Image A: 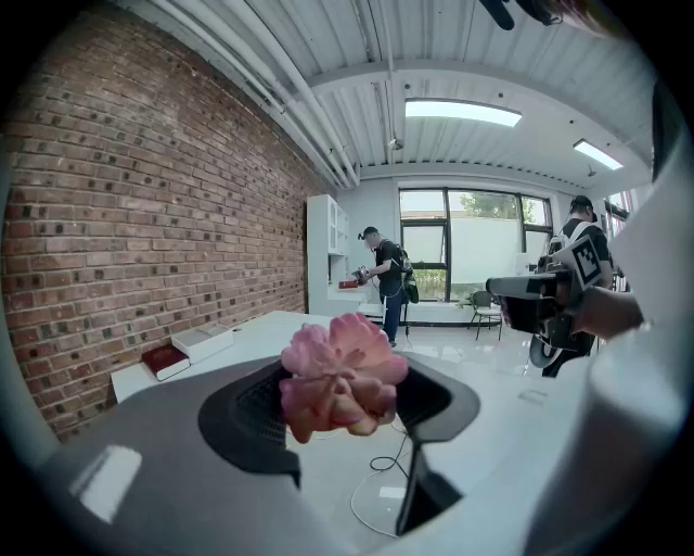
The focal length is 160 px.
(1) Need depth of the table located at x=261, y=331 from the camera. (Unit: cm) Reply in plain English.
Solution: Close to 91 cm.
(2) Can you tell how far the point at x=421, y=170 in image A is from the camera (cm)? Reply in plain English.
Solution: About 247 cm.
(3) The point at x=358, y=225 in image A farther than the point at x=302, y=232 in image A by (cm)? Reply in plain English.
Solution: The point at x=358, y=225 in image A sits 109 cm further back.
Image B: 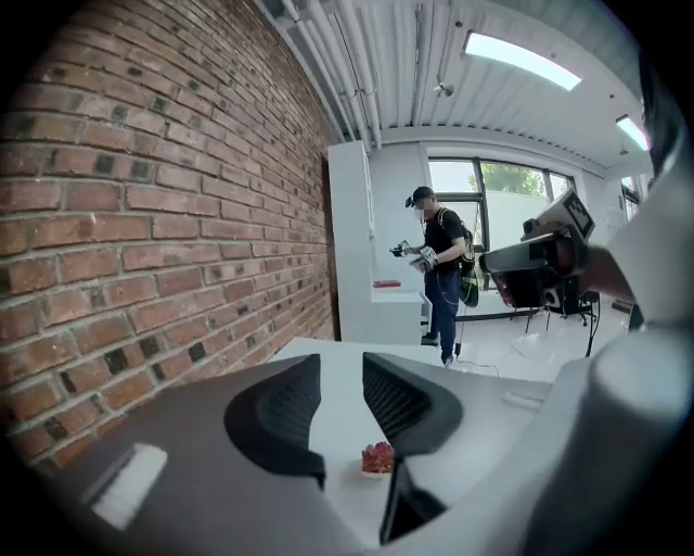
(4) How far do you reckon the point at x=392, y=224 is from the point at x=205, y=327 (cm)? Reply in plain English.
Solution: About 229 cm.
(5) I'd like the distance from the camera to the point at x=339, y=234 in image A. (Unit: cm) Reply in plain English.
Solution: About 218 cm from the camera.
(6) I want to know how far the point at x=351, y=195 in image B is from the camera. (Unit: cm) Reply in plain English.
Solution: It's about 105 cm away.
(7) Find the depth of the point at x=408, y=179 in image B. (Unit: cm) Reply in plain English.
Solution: About 207 cm from the camera.
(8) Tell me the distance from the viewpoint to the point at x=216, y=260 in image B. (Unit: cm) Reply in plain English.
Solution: Roughly 37 cm from the viewpoint.
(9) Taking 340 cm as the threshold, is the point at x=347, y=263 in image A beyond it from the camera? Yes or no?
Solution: No.
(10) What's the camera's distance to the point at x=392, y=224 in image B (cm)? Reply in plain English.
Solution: About 220 cm.
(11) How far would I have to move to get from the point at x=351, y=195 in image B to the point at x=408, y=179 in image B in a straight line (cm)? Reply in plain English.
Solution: My estimate is 158 cm.
